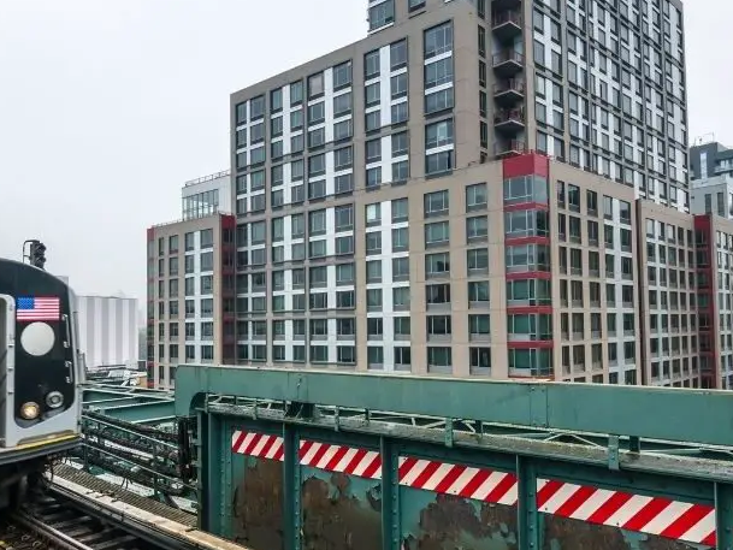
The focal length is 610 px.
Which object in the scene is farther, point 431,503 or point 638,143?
point 638,143

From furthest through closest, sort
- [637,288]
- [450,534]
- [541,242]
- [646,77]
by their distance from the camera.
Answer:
[646,77]
[637,288]
[541,242]
[450,534]

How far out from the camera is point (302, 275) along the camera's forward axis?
51.8 m

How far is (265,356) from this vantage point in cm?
5471

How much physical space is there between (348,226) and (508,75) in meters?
16.6

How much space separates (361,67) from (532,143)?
1519cm

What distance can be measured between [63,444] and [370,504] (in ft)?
15.4

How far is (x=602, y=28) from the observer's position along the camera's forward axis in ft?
177

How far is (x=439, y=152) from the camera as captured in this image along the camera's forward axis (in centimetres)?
4442

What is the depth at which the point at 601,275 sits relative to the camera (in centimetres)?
4430

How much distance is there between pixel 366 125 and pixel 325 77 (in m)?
6.70

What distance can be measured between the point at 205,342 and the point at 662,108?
5147cm

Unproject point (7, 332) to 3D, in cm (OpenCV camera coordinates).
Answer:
(-471, 77, 817)

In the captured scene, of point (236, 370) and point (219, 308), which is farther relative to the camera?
point (219, 308)

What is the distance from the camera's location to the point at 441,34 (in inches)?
1769

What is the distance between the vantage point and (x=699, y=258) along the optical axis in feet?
193

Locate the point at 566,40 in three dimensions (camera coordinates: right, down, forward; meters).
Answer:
(16.15, -18.87, 49.24)

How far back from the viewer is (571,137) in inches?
1920

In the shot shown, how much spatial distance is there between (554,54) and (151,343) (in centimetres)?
4824

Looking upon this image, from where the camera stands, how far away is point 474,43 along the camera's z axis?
1705 inches

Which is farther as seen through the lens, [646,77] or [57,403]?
[646,77]

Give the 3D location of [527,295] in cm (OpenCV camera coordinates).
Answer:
(1014, 130, 3768)

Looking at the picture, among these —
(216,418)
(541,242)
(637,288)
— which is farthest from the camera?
(637,288)
